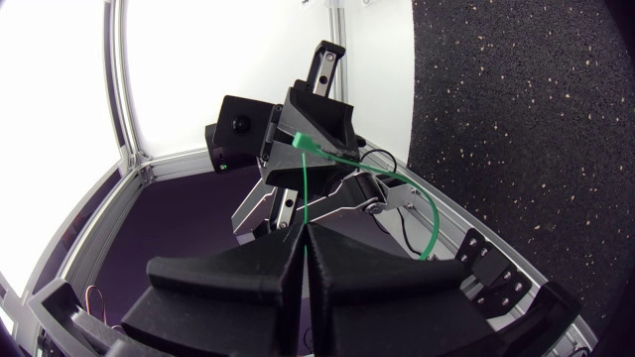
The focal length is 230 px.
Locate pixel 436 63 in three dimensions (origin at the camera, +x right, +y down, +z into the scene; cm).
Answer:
(23.3, -18.9, 33.3)

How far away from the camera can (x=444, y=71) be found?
31.8 cm

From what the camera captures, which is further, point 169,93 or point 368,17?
point 169,93

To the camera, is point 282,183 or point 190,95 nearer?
point 282,183

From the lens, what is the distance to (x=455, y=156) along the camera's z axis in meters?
0.340

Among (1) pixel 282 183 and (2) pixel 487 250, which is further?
(2) pixel 487 250

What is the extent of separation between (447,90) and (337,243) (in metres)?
0.381

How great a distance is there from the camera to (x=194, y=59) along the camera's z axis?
595 mm

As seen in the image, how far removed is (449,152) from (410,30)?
0.266m

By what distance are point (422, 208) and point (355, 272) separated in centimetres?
44.4

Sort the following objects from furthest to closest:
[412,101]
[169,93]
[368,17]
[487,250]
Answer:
[169,93] > [368,17] > [412,101] > [487,250]

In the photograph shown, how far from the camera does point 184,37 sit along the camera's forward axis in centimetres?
55.1

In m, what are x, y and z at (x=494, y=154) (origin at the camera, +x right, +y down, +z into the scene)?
(0.283, -0.020, 0.256)

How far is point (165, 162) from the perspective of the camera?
2.194 ft

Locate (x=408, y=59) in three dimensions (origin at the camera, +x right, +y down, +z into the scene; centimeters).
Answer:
(21.7, -23.5, 41.4)

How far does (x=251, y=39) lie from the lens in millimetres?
622

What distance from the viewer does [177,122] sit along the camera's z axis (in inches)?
26.03

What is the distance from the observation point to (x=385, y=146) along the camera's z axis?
1.922 feet

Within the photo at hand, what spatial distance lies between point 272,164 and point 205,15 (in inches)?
27.11

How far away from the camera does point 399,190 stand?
0.449 m

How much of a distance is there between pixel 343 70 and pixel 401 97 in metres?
0.301

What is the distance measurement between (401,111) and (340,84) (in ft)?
1.017

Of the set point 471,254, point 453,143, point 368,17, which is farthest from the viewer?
point 368,17
